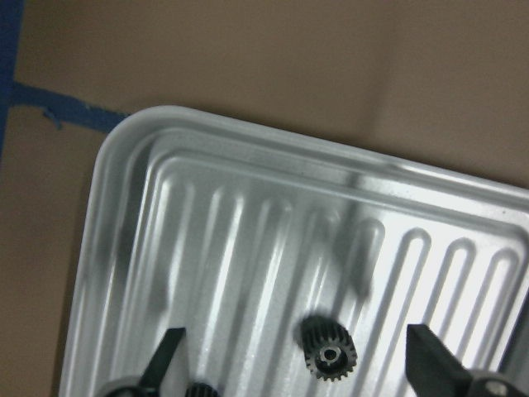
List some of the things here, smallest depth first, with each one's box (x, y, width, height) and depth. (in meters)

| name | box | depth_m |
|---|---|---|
| blue tape | [0, 0, 24, 157] | 0.140 |
| blue tape | [11, 82, 117, 51] | 0.144 |
| silver metal tray | [60, 107, 469, 289] | 0.154 |
| black gear | [301, 316, 56, 65] | 0.157 |

